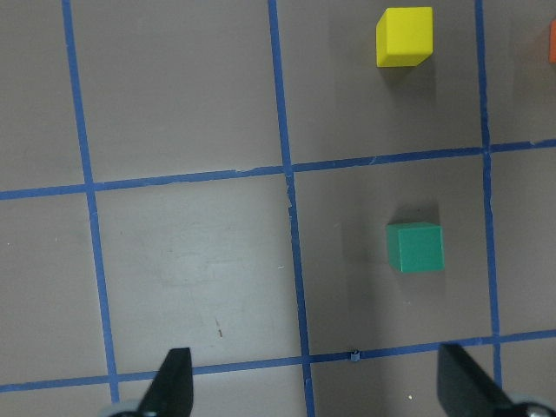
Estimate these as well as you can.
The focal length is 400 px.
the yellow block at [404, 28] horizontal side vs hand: Right
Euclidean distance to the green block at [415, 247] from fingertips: 0.314 metres
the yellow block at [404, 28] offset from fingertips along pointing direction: 0.292 metres
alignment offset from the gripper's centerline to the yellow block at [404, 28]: Right by 0.116 metres / up by 0.218 metres
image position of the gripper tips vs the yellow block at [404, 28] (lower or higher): Lower
